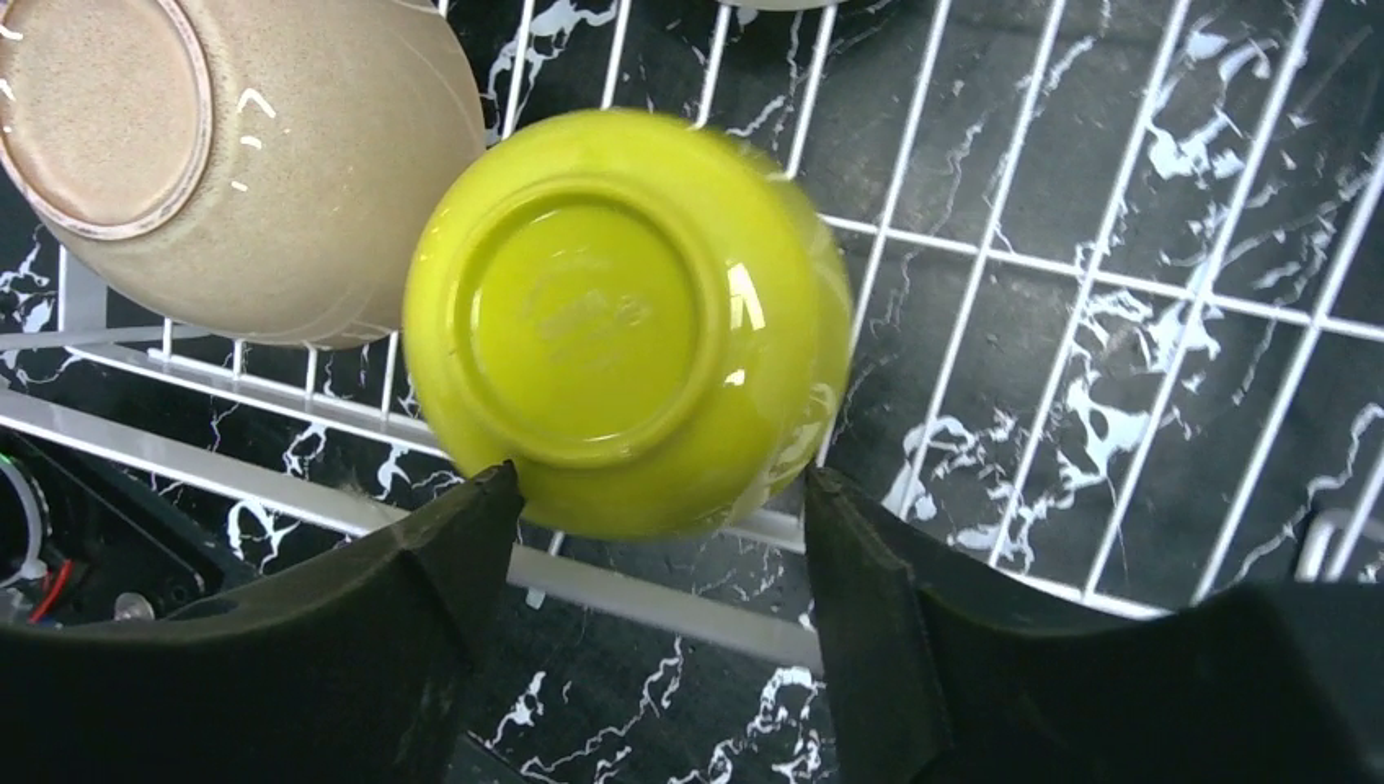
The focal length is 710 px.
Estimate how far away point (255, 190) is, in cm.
15.5
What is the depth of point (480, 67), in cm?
23.9
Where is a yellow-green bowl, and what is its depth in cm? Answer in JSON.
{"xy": [627, 301], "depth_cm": 13.9}
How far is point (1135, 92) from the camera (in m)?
0.20
